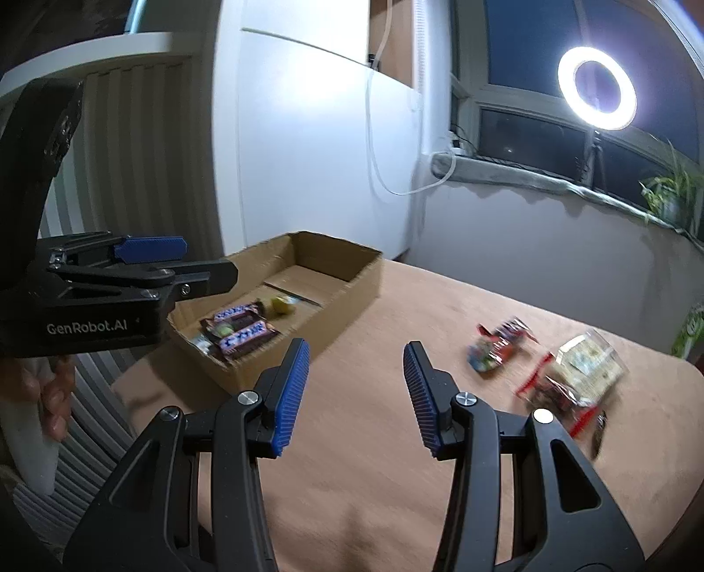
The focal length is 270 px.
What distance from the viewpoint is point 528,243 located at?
659 millimetres

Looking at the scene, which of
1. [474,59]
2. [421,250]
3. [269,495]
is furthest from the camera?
[474,59]

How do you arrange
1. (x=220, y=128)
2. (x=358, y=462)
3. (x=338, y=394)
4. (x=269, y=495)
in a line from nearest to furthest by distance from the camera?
1. (x=269, y=495)
2. (x=358, y=462)
3. (x=338, y=394)
4. (x=220, y=128)

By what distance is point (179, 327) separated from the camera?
27.6 centimetres

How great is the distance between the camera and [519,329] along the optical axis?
257mm

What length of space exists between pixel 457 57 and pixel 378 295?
1.477 m

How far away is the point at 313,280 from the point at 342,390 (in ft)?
0.656

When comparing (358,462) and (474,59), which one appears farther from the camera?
(474,59)

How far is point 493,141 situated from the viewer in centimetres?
121.9

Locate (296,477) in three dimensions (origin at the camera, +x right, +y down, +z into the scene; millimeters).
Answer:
(-40, 142, 151)

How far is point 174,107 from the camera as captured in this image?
0.919ft

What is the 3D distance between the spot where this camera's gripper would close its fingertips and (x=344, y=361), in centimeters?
14.2

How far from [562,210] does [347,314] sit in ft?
2.245

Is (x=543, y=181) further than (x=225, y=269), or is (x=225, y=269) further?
(x=543, y=181)

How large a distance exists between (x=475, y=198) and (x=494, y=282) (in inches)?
10.45

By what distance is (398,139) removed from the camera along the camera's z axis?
636 mm

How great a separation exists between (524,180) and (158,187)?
2.743 ft

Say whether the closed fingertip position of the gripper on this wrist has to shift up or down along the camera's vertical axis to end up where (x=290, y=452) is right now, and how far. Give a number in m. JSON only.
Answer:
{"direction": "down", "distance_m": 0.095}

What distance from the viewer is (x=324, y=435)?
0.608 ft

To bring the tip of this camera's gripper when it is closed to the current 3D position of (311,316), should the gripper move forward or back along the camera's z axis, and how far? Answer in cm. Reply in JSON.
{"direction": "forward", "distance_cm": 10.5}

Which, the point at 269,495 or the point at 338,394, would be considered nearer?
the point at 269,495

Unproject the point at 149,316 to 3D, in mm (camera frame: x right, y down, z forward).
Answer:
(-72, 14, 75)

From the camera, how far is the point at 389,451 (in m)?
0.173

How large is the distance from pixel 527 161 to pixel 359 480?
1579 mm

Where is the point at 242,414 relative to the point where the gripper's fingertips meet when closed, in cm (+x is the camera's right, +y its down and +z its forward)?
(-3.3, 0.4, -6.2)

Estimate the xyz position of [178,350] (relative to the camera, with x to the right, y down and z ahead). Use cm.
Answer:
(-20.0, 8.4, 25.7)

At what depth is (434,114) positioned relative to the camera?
0.771 meters
